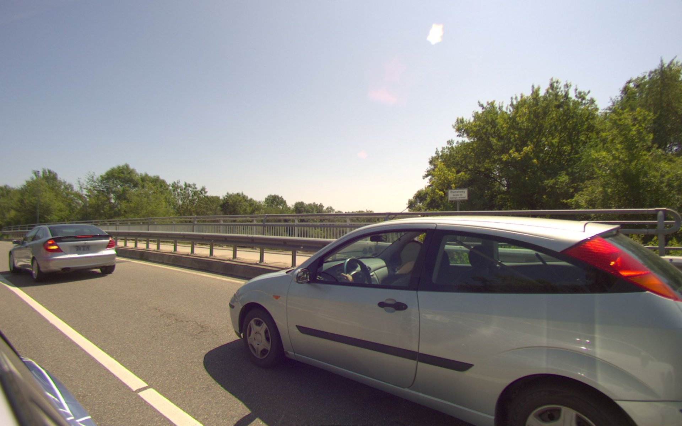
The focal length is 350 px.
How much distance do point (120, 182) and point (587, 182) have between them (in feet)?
165

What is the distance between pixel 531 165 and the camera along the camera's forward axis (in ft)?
68.2

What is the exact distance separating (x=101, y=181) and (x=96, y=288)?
46049 millimetres

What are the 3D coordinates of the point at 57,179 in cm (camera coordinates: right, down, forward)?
(-5015, -565, 6391)

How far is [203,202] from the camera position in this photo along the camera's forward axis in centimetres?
5684

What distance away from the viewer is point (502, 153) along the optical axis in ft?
67.1

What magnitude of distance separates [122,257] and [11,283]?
2841mm

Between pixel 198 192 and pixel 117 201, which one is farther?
pixel 198 192

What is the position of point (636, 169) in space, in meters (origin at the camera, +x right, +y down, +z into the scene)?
(10.64, -1.47, 12.54)

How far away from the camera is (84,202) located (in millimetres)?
46986

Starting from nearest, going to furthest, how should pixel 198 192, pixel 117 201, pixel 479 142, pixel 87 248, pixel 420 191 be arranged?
pixel 87 248 < pixel 479 142 < pixel 420 191 < pixel 117 201 < pixel 198 192

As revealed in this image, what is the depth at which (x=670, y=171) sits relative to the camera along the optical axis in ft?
40.3

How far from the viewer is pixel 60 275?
7838 mm

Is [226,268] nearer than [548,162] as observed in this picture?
Yes

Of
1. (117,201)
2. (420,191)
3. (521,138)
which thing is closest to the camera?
(521,138)

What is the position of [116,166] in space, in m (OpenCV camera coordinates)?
(-29.42, -5.92, 47.55)

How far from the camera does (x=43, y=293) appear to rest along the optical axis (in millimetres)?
7296

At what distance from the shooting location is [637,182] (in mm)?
12825

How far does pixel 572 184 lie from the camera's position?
18.1 meters

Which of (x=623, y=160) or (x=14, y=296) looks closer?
(x=14, y=296)

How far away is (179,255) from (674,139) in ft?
72.2

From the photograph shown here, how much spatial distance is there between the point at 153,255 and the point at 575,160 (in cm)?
2105

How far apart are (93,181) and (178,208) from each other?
12559 millimetres
